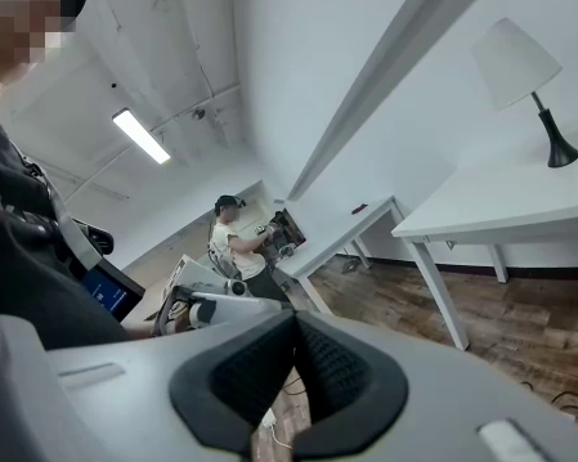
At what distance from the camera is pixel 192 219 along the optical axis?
3544 mm

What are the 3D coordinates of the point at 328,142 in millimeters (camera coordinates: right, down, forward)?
(367, -819, 1655)

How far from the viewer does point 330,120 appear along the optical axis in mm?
1261

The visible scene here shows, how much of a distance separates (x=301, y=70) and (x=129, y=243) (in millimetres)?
4217

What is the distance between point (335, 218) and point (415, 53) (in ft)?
6.934

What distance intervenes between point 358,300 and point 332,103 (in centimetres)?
175.1

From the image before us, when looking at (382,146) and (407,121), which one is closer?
(407,121)

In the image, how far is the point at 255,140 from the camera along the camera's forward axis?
10.522 ft

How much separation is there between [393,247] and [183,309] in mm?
1941

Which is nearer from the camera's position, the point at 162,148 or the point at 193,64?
the point at 193,64

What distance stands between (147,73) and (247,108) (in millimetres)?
1460

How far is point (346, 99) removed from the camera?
104.3 cm

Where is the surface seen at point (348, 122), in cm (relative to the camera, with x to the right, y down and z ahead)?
(45.4, -82.9, 131.8)

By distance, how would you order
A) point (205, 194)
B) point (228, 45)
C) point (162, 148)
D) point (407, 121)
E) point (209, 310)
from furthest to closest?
point (205, 194), point (162, 148), point (228, 45), point (407, 121), point (209, 310)

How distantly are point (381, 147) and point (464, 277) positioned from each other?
1.103 metres

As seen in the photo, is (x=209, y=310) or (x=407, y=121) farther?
(x=407, y=121)

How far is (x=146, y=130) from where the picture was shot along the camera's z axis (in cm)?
180.4

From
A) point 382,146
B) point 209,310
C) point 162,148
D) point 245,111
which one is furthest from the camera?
point 245,111

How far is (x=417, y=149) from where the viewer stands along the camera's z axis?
0.951 metres

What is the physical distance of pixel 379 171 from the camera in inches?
53.59

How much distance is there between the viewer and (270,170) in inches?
134.97

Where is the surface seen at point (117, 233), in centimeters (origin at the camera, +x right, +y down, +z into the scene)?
(-350.5, 11.1, 326.0)

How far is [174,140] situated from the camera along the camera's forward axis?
2.731 m
